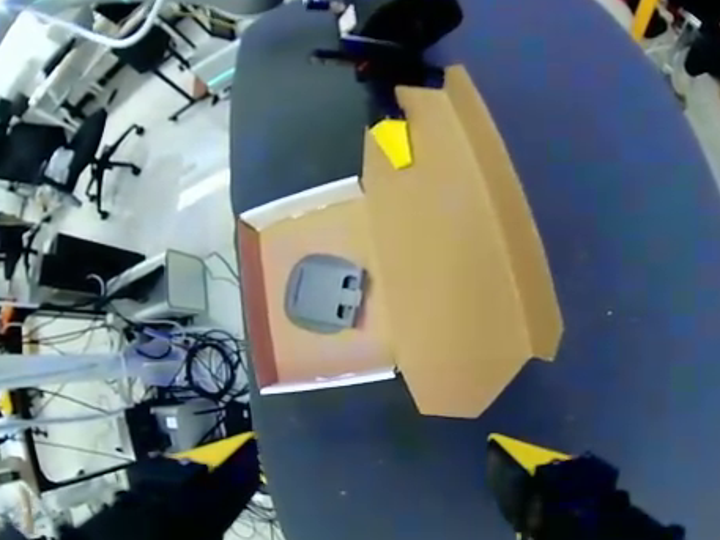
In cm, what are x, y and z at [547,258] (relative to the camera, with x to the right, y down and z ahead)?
(19.3, -1.7, 30.3)

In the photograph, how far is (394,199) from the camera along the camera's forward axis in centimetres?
27.9

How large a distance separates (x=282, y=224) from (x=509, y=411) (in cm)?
32.5

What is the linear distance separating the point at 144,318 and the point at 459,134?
122.7 cm

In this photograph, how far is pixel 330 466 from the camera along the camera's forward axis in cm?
31.6

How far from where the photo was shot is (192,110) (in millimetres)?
1644

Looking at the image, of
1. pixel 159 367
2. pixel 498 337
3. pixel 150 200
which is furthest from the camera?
pixel 150 200

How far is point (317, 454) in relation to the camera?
0.322m

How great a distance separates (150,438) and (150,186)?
140.9cm

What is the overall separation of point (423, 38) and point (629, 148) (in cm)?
29.4

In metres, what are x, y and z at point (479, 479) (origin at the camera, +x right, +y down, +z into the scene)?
(0.124, 0.212, 0.273)

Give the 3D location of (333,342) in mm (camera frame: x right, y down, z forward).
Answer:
(-28, 76, 341)

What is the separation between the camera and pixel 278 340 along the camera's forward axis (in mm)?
359

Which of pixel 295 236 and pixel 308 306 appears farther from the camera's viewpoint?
pixel 295 236

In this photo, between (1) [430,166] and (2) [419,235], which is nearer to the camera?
(1) [430,166]

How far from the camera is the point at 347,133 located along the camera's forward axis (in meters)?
0.392

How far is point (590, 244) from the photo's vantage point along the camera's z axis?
0.292m

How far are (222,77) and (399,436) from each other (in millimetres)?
1784

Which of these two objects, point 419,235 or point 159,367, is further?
point 159,367

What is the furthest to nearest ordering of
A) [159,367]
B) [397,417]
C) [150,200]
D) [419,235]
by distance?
1. [150,200]
2. [159,367]
3. [397,417]
4. [419,235]

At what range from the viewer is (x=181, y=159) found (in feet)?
5.109

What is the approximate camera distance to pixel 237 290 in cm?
115.9

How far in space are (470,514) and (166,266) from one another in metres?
1.125
